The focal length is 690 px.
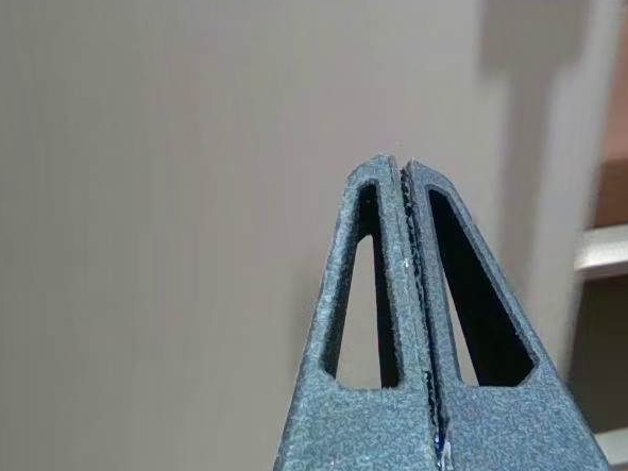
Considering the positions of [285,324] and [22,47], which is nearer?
[22,47]

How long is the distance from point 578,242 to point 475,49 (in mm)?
194

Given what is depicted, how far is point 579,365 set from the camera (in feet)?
3.271

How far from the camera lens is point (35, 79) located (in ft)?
1.321

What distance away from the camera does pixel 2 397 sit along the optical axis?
527 mm

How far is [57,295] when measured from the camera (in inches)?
19.16

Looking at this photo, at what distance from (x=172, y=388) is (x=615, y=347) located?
29.10 inches

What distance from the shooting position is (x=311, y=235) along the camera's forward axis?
1.631 ft

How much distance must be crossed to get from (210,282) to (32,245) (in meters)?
0.122

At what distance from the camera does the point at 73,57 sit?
1.311 ft

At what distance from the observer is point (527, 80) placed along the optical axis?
0.459 meters

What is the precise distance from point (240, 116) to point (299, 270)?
13.0 cm

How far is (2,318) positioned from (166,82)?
0.687 ft

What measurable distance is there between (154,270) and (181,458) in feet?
0.646

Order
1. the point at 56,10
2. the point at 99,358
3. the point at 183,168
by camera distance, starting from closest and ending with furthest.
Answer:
the point at 56,10 → the point at 183,168 → the point at 99,358

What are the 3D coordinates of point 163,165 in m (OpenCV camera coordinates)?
(-0.097, -0.045, 0.447)

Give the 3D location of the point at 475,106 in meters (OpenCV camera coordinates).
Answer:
(0.109, -0.087, 0.463)

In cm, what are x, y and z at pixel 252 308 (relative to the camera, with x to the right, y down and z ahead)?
(-4.6, 5.5, 52.3)

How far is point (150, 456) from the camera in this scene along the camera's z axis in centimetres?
59.0

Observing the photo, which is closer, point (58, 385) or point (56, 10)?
point (56, 10)

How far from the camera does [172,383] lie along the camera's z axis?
0.550m

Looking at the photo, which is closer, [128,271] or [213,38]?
[213,38]

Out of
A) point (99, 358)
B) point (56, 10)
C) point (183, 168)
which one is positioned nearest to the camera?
point (56, 10)
